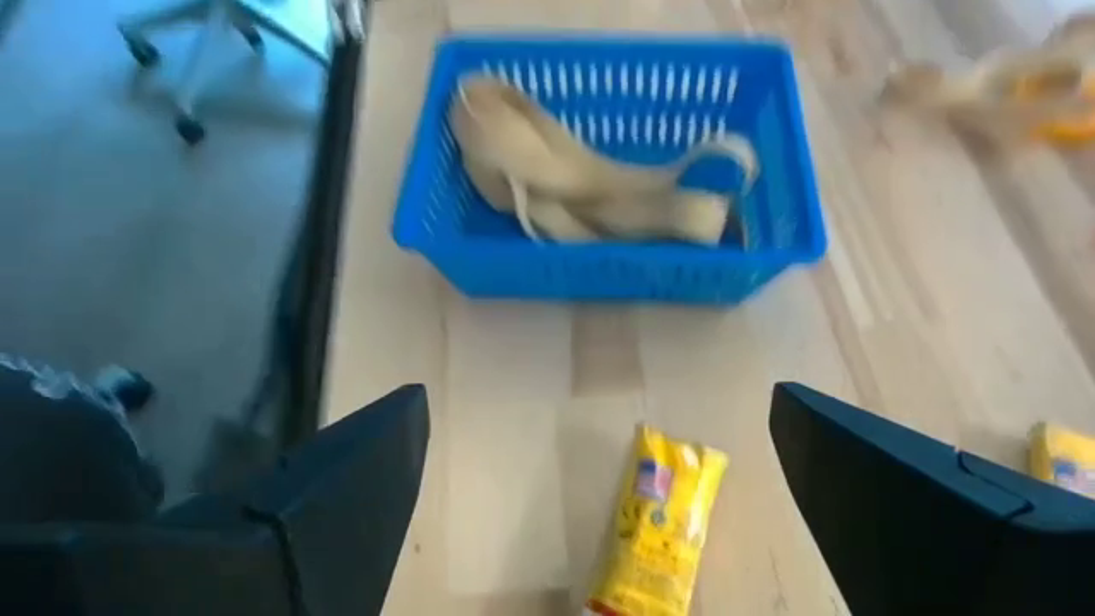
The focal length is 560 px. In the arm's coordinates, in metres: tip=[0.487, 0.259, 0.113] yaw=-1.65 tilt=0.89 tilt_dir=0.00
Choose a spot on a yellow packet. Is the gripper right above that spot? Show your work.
Yellow packet: at (659, 522)
Spot straight below the gripper: (618, 498)
Offset right in the picture: about 0.014 m
Offset up in the picture: about -0.009 m
Picture right, in the arm's axes = (cos(yaw), sin(yaw)) = (cos(-1.65), sin(-1.65)) = (-0.079, -0.997)
Picture up, in the arm's axes = (-sin(yaw), cos(yaw)) = (0.997, -0.079)
Move = offset right * picture right + offset up * picture up = 0.014 * (-0.079, -0.997) + (-0.009) * (0.997, -0.079) = (-0.010, -0.013) m
New position = tip + move = (0.487, 0.259) + (-0.010, -0.013) = (0.477, 0.246) m
Distance to move = sqrt((-0.010)^2 + (-0.013)^2) = 0.016 m
Lined up (within 0.02 m)? 0.016 < 0.02, so yes
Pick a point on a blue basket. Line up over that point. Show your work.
Blue basket: at (599, 257)
Spot straight below the gripper: (618, 498)
Offset right in the picture: about -0.002 m
Offset up in the picture: about 0.074 m
Picture right, in the arm's axes = (cos(yaw), sin(yaw)) = (cos(-1.65), sin(-1.65)) = (-0.079, -0.997)
Picture up, in the arm's axes = (-sin(yaw), cos(yaw)) = (0.997, -0.079)
Move = offset right * picture right + offset up * picture up = -0.002 * (-0.079, -0.997) + 0.074 * (0.997, -0.079) = (0.074, -0.004) m
New position = tip + move = (0.487, 0.259) + (0.074, -0.004) = (0.561, 0.255) m
Distance to move = sqrt(0.074^2 + (-0.004)^2) = 0.074 m
Lined up before the move (within 0.02 m)? 0.074 >= 0.02, so no
